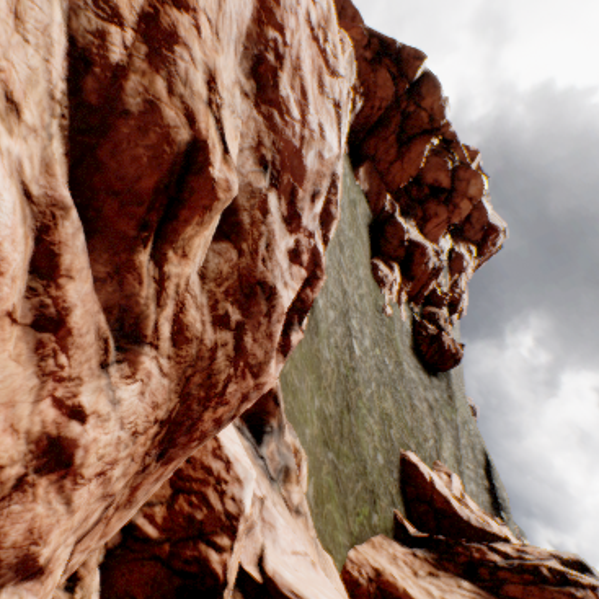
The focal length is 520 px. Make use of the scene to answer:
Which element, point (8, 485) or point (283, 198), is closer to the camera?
point (8, 485)

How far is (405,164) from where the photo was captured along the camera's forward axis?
58203 mm

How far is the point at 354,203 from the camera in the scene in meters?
51.8

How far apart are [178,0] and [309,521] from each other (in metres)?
14.8

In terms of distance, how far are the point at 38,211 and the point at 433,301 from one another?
6816 centimetres

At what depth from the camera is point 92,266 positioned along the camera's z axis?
2729 mm

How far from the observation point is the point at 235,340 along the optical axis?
12.8 ft

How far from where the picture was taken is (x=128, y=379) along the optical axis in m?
3.05

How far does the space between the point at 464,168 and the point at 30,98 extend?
72772 millimetres

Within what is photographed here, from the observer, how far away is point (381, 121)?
5496 cm

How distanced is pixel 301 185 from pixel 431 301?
6586 centimetres

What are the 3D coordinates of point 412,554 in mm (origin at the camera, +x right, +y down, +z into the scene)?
(6879, 15977, 32846)

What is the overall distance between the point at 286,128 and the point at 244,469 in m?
6.80

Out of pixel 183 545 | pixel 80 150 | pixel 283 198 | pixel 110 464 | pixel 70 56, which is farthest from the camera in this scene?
pixel 183 545

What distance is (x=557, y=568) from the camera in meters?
31.6

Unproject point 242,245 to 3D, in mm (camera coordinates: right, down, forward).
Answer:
(-439, -386, 3887)

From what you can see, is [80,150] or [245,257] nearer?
[80,150]

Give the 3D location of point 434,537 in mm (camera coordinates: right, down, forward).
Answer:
(8752, 15836, 35095)

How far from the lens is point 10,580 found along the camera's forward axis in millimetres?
2608

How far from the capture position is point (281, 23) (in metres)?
4.02

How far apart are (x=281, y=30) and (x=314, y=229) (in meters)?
1.51

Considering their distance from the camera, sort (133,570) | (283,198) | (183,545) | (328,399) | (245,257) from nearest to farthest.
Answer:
(245,257) → (283,198) → (133,570) → (183,545) → (328,399)

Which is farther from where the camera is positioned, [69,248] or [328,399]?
[328,399]
